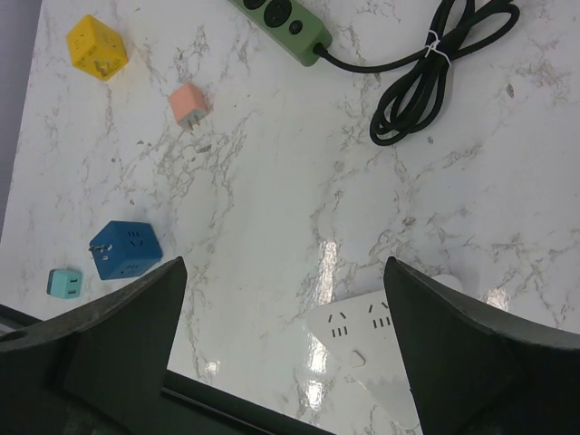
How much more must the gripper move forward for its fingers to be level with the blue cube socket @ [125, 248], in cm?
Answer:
18.2 centimetres
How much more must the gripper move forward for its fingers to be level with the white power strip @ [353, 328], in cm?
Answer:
5.6 centimetres
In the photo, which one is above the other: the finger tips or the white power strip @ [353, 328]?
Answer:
the finger tips
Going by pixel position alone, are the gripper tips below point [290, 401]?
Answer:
no
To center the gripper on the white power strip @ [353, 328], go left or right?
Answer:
right
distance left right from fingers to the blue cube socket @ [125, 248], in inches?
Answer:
left by 8.0 inches
